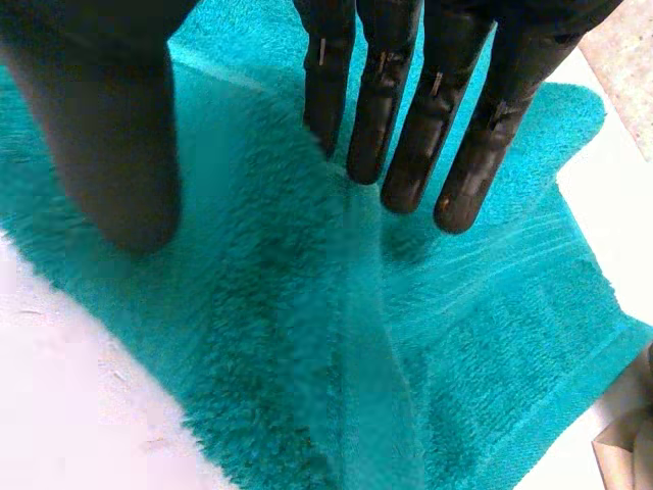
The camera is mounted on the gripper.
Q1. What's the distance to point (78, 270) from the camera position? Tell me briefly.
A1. The distance from the camera to point (78, 270) is 4.0 inches.

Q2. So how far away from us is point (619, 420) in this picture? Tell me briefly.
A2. In camera coordinates, point (619, 420) has a depth of 8.5 inches.

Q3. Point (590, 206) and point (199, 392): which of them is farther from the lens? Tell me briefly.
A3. Looking at point (590, 206) and point (199, 392), the one further back is point (590, 206).

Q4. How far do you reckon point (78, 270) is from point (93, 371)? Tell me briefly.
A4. As the crow flies, point (78, 270) to point (93, 371) is 1.0 inches.

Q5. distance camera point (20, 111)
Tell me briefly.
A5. Relative to the camera, point (20, 111) sits at a depth of 4.2 inches.

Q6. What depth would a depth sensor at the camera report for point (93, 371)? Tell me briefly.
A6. Seen from the camera, point (93, 371) lies at a depth of 3.8 inches.

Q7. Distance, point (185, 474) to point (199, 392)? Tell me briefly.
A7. In the real scene, point (185, 474) and point (199, 392) are separated by 0.8 inches, point to point.

